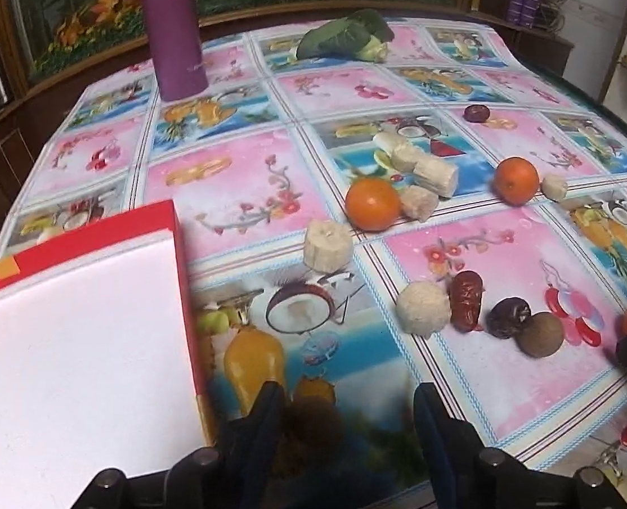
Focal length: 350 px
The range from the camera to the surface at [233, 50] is forty-six centimetres.
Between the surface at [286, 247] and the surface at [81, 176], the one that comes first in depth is the surface at [286, 247].
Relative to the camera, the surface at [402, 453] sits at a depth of twelve centimetres.
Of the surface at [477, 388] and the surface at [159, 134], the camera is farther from the surface at [159, 134].
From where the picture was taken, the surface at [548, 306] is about sixteen centimetres away.
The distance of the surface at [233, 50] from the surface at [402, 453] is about fifty-five centimetres.
